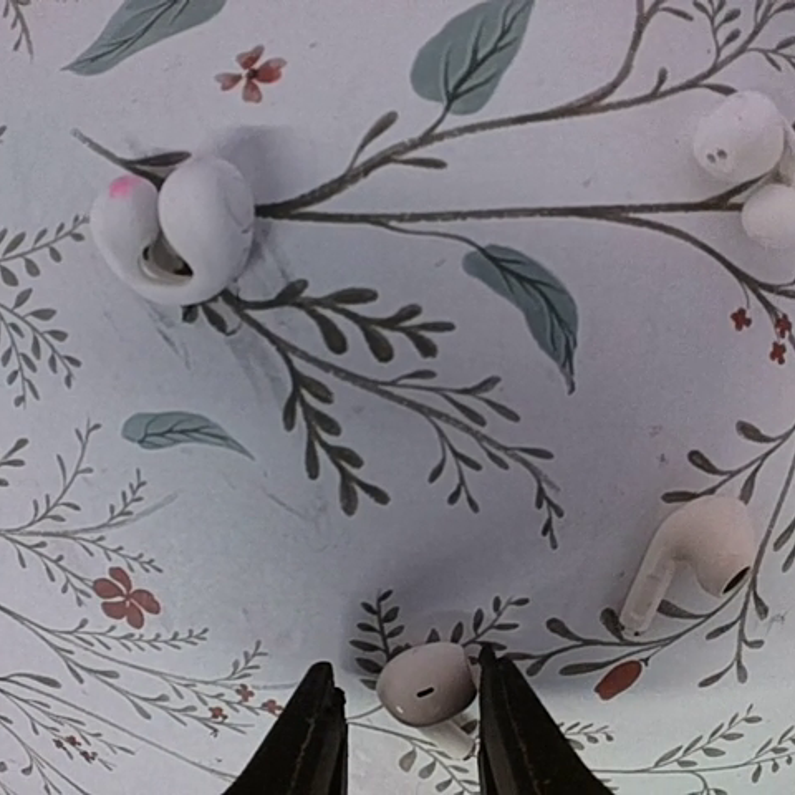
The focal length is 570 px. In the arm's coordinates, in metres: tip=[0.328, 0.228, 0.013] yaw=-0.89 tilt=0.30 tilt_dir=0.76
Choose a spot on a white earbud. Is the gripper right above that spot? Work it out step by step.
White earbud: pixel (744, 141)
Spot straight below the gripper: (410, 683)
Offset right in the image ≈ 0.054 m
Offset up in the image ≈ 0.092 m
Image right, in the arm's axes = (cos(yaw), sin(yaw)) = (cos(-0.89), sin(-0.89)) = (0.629, -0.777)
Image up, in the arm's axes = (-sin(yaw), cos(yaw)) = (0.777, 0.629)
Move = offset right × image right + offset up × image up = 0.054 × (0.629, -0.777) + 0.092 × (0.777, 0.629) = (0.105, 0.016) m
Goal = tip + move = (0.328, 0.228) + (0.105, 0.016) = (0.433, 0.244) m
Distance to move = √(0.105² + 0.016²) = 0.106 m
Lined up (within 0.02 m)? 0.106 ≥ 0.02, so no
